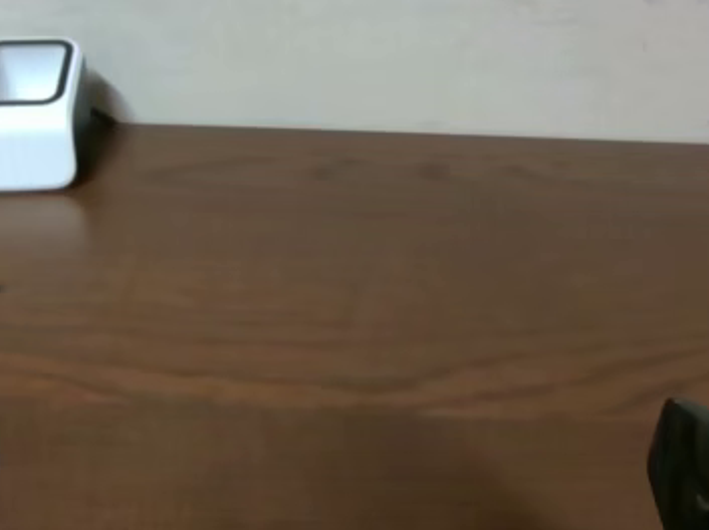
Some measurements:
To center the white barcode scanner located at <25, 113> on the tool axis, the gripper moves 21 centimetres to the left and 6 centimetres down.
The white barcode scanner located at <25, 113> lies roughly 45 centimetres from the fingertips.
